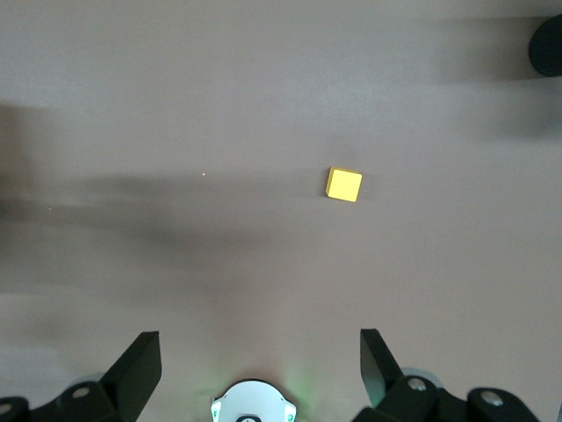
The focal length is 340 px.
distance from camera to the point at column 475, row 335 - 0.706 m
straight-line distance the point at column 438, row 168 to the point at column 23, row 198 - 0.800 m
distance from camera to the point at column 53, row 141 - 0.633 m
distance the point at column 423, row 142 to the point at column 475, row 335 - 0.421 m
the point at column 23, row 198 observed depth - 0.660 m
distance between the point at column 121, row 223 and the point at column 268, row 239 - 0.291 m
